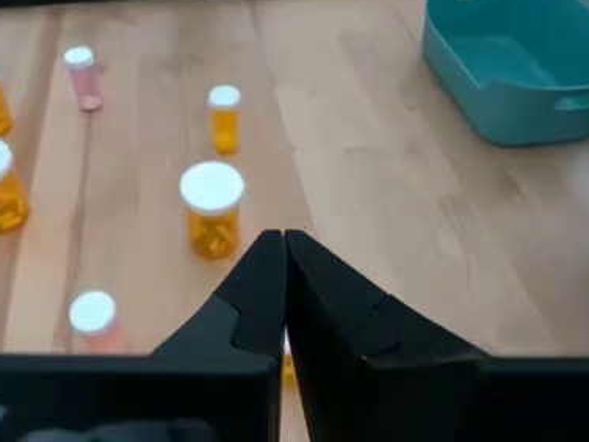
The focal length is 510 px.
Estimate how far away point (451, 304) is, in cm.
36.3
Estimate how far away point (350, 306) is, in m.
0.07
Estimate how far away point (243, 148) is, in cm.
47.5
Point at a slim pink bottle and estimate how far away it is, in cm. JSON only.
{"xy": [80, 63], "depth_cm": 47.2}
